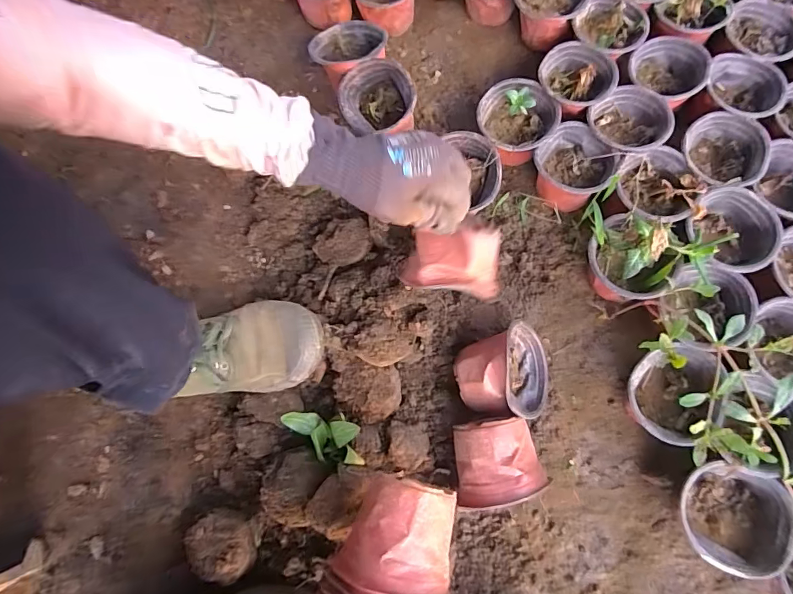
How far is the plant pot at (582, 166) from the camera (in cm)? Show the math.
Edge pixels: (596, 136), (541, 198)
Real size ≈ 10.5 cm
Size in the image = sqrt((596 - 541)^2 + (198 - 136)^2) = 83 px
Focal length ≈ 440 px
Distance = focal length * real size / size in the image = 440 * 10.5 / 83 = 55.7 cm
